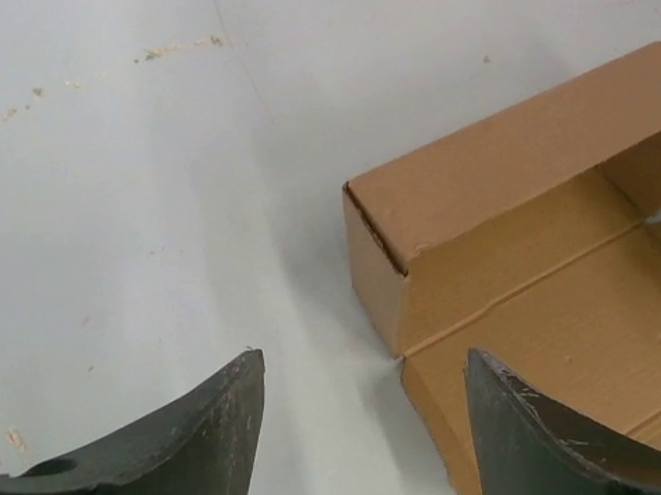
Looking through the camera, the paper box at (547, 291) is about 12 in away.
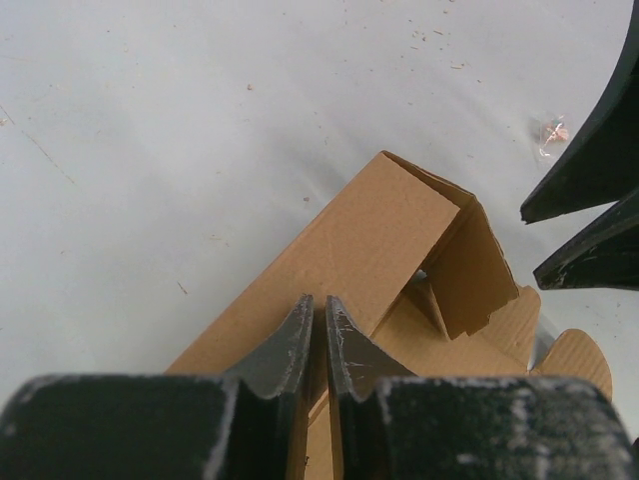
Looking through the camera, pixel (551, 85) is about 15 in away.
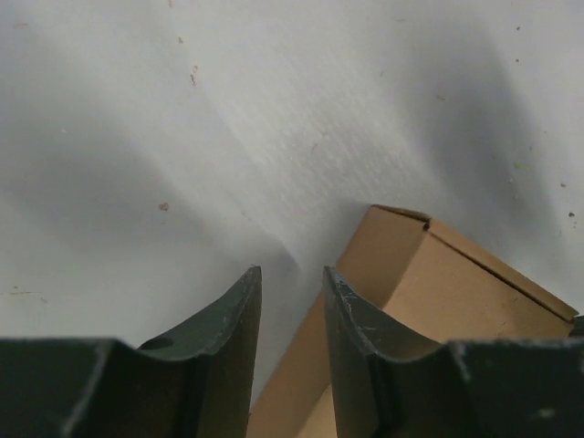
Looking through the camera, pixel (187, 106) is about 6 in away.
